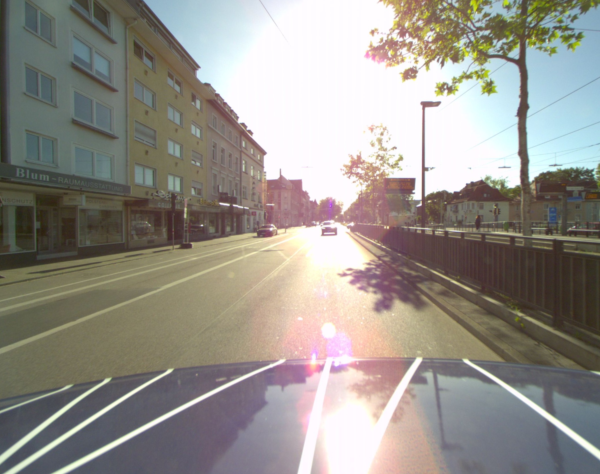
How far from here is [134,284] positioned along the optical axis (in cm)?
850

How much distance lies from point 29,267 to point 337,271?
40.6ft

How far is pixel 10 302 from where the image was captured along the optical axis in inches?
286

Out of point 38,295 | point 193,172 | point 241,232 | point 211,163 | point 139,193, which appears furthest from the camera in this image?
point 241,232

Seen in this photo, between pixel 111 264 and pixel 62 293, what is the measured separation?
213 inches

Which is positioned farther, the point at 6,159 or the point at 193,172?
the point at 193,172

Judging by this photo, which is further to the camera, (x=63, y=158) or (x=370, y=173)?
(x=370, y=173)

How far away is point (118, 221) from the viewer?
17.4 metres

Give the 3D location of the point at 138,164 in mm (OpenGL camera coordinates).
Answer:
(-10387, 4802, -18575)

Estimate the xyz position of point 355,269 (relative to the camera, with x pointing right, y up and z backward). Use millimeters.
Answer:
(2024, -1123, -9263)

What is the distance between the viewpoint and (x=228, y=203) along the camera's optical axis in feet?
104

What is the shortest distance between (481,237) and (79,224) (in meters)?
26.4

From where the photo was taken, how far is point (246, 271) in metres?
9.68

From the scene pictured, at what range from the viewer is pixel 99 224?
16570 millimetres

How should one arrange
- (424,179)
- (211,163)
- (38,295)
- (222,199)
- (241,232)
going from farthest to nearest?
(241,232)
(222,199)
(211,163)
(38,295)
(424,179)

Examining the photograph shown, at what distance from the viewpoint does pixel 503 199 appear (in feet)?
215

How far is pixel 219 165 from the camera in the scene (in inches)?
1208

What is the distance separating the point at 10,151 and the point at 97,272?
5.94 metres

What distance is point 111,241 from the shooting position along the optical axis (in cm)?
1755

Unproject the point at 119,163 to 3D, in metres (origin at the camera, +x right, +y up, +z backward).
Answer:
(-10.59, 4.42, -17.05)

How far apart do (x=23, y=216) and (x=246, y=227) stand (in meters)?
27.5

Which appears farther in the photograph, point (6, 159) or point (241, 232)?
point (241, 232)

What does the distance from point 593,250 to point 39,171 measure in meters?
25.1
